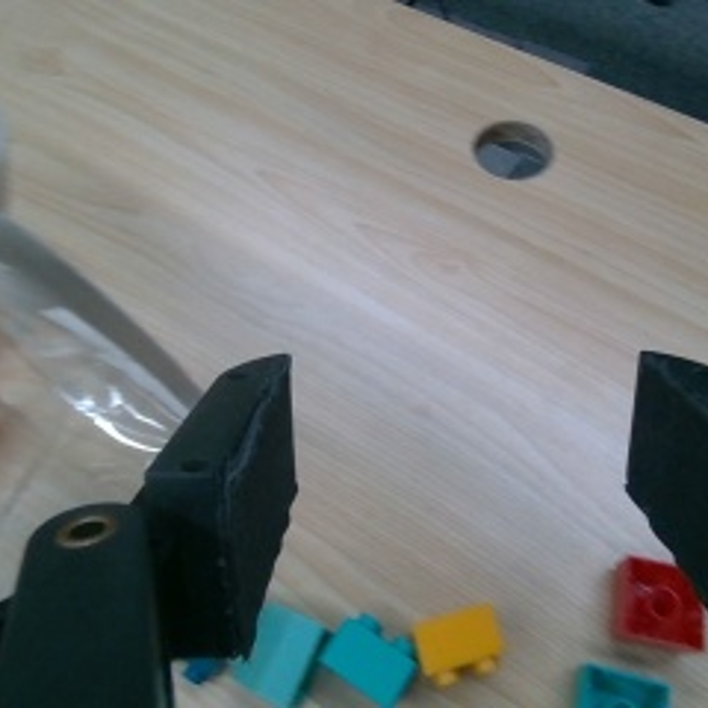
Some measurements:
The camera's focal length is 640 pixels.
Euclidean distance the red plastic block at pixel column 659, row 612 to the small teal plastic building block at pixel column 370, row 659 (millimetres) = 117
